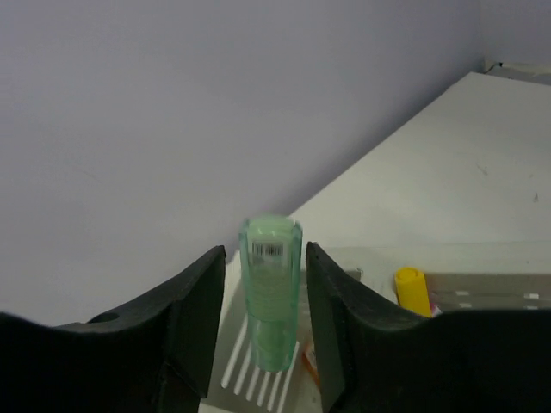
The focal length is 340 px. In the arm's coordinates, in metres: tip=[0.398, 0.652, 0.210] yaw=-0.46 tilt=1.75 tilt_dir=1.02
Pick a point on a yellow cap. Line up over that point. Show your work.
Yellow cap: pixel (411, 290)
Where the gripper would land: (265, 252)
Gap right in the picture ≈ 0.052 m
Gap up in the picture ≈ -0.012 m
Picture right, in the arm's axes = (cos(yaw), sin(yaw)) = (cos(-0.46), sin(-0.46)) = (0.896, -0.444)
Picture up, in the arm's axes = (-sin(yaw), cos(yaw)) = (0.444, 0.896)
Move = gap right × picture right + gap up × picture up = 0.052 × (0.896, -0.444) + (-0.012) × (0.444, 0.896) = (0.041, -0.034) m
Target = tip + move = (0.398, 0.652) + (0.041, -0.034) = (0.439, 0.618) m
Distance to move = √(0.041² + (-0.034)²) = 0.053 m
Lined up before moving (within 0.02 m)? 0.053 ≥ 0.02, so no
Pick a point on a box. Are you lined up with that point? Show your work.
Box: pixel (250, 372)
Where the gripper would land: (265, 252)
Gap right in the picture ≈ -0.047 m
Gap up in the picture ≈ -0.010 m
Picture right, in the arm's axes = (cos(yaw), sin(yaw)) = (cos(-0.46), sin(-0.46)) = (0.896, -0.444)
Picture up, in the arm's axes = (-sin(yaw), cos(yaw)) = (0.444, 0.896)
Move = gap right × picture right + gap up × picture up = -0.047 × (0.896, -0.444) + (-0.010) × (0.444, 0.896) = (-0.047, 0.012) m
Target = tip + move = (0.398, 0.652) + (-0.047, 0.012) = (0.351, 0.664) m
Distance to move = √((-0.047)² + 0.012²) = 0.049 m
Lined up (within 0.02 m)? 0.049 ≥ 0.02, so no
